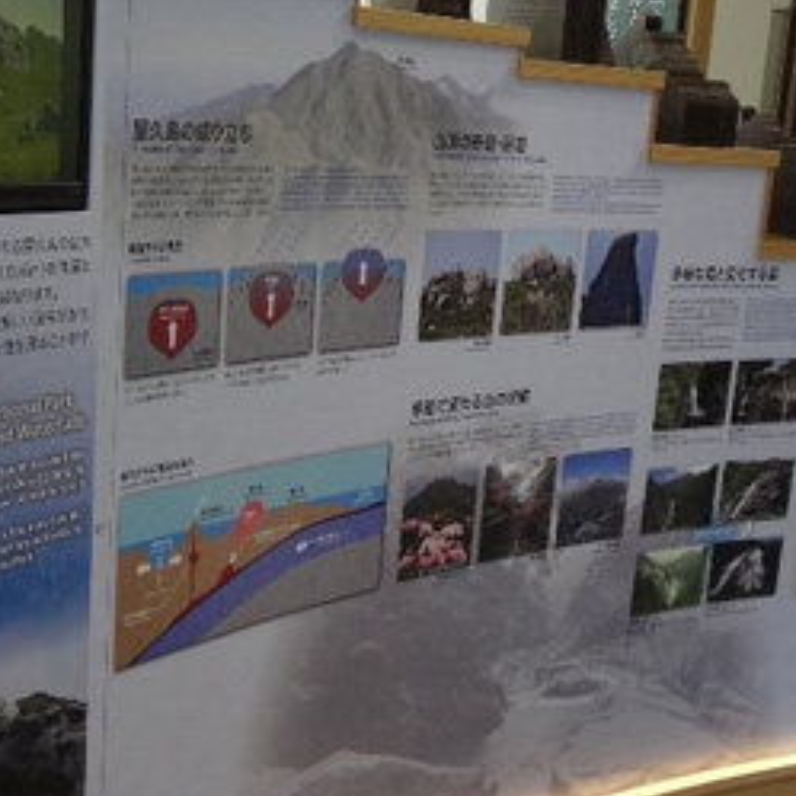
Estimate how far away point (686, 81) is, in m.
3.613
